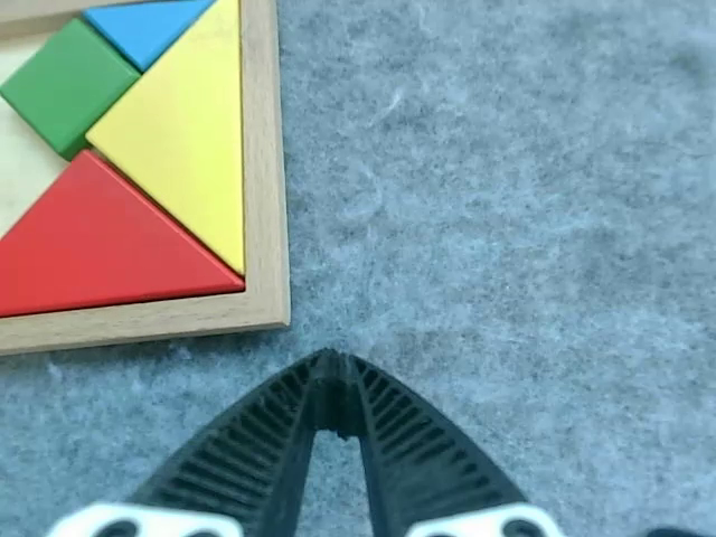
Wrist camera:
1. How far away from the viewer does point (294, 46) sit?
Maybe 6.5 in.
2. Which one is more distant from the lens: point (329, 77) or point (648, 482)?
I'd go with point (329, 77).
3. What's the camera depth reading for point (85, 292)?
5.5 in or so.
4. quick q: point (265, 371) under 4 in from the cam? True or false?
false
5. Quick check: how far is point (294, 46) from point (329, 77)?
I'd say 0.7 in.
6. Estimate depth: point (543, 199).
Somewhere near 5.8 in.
